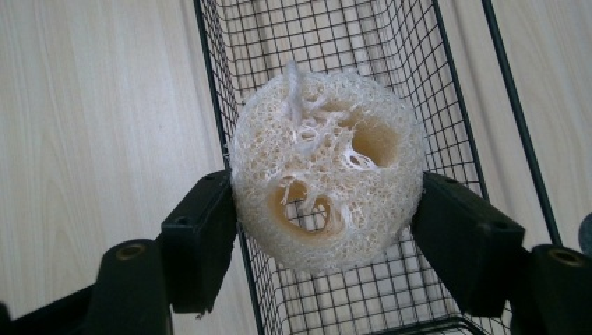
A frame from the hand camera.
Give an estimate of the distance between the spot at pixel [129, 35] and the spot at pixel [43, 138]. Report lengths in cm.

I get 11.7 centimetres.

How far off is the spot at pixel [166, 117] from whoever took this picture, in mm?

I'd say 263 millimetres.

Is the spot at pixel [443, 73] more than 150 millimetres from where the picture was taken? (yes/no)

yes

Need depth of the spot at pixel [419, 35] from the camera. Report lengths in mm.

Estimated at 266 millimetres.

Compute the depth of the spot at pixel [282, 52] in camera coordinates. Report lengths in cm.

26.5 centimetres, roughly.

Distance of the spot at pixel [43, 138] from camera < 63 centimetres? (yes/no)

yes

